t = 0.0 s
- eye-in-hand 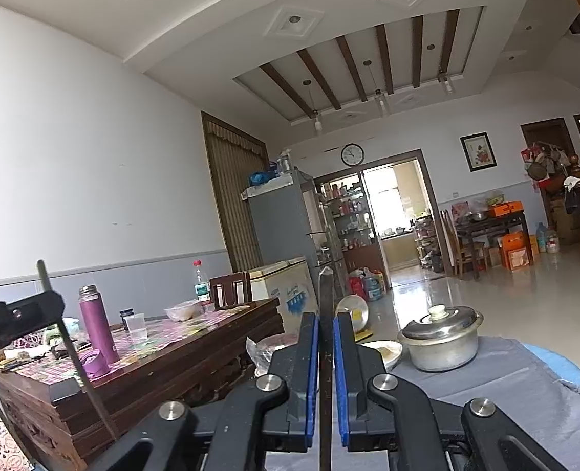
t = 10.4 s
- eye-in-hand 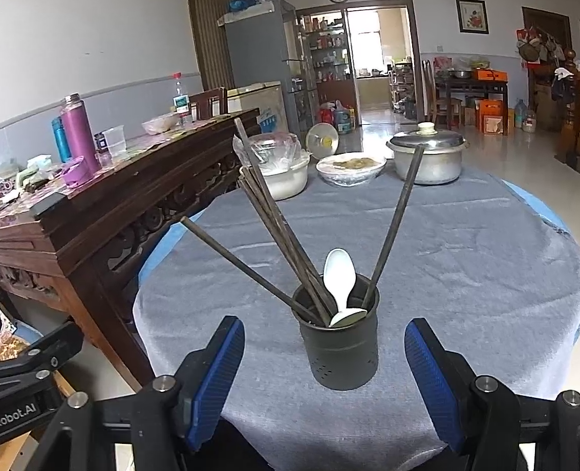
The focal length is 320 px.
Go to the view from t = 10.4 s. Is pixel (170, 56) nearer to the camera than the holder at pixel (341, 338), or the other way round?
The holder at pixel (341, 338)
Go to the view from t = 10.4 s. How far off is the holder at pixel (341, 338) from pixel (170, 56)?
2.61 meters
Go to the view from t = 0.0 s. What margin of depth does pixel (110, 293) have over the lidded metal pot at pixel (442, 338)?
1.00 meters
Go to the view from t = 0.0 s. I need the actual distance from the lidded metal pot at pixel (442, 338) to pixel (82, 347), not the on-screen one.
1.10 meters
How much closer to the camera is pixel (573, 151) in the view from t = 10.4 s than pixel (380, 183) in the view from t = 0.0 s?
2.92 meters
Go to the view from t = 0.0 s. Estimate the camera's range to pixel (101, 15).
1.49 meters
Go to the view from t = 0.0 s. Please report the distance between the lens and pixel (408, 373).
0.68 meters
